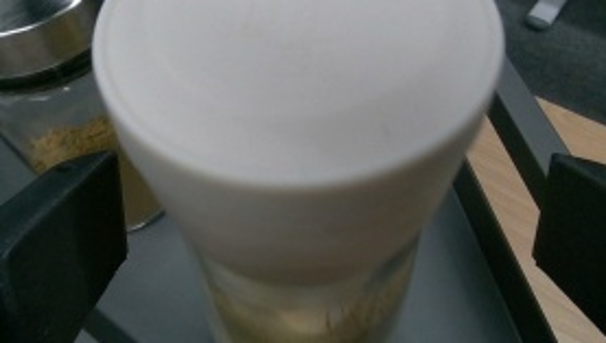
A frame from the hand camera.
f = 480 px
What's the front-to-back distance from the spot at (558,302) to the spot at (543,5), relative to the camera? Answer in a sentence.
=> The spot at (543,5) is 122.8cm farther back.
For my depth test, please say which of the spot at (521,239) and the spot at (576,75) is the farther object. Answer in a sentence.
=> The spot at (576,75) is further.
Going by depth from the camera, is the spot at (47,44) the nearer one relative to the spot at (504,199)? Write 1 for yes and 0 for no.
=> 1
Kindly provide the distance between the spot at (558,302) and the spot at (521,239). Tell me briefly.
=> Straight line: 4.7cm.
